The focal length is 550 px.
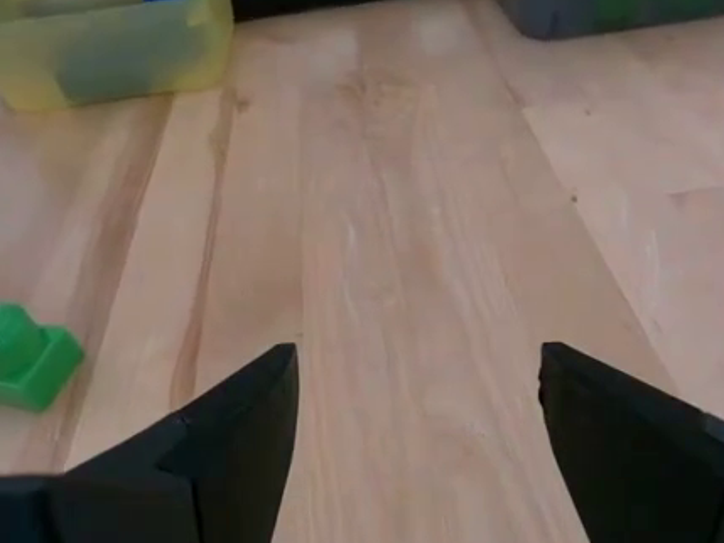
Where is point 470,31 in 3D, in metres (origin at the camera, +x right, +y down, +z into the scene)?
(0.083, -0.185, 0.419)

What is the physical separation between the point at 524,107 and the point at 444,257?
13.8 centimetres

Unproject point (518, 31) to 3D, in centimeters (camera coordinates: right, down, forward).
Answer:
(11.7, -17.9, 40.6)

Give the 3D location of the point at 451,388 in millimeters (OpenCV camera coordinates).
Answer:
(34, 45, 209)

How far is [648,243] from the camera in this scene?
24.8cm

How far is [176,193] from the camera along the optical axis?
0.32 metres

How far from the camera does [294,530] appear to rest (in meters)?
0.18

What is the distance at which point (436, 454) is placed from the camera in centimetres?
19.2

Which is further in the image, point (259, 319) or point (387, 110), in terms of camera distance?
point (387, 110)

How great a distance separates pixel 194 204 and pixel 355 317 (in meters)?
0.13

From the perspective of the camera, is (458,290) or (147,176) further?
(147,176)

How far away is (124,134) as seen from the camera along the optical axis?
1.220 ft

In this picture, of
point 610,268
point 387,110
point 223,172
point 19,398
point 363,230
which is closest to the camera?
point 19,398

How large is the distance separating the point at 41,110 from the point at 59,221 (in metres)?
0.15

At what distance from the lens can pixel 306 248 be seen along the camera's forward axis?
10.70 inches

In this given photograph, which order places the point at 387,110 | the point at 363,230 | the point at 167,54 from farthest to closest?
the point at 167,54, the point at 387,110, the point at 363,230

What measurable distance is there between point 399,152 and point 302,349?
0.14 meters

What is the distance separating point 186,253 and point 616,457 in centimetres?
24.2

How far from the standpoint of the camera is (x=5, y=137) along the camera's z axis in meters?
0.39

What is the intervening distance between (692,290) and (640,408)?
0.18m

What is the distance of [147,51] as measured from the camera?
1.240 ft

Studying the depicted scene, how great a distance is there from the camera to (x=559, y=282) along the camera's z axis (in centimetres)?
23.9

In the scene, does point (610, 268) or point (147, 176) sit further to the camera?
point (147, 176)
